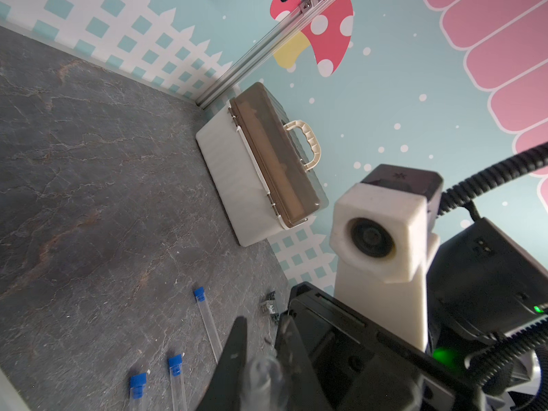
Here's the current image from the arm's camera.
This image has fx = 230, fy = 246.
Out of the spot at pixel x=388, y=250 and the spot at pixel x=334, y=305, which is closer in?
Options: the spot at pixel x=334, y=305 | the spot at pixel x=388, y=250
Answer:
the spot at pixel x=388, y=250
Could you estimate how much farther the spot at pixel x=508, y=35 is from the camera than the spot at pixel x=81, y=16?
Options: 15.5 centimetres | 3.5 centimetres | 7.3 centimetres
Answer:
15.5 centimetres
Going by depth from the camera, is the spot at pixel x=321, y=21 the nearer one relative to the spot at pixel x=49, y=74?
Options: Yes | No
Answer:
No
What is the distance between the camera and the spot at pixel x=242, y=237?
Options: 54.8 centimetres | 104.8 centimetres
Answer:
54.8 centimetres
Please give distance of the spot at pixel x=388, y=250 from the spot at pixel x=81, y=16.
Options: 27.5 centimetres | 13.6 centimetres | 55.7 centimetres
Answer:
55.7 centimetres
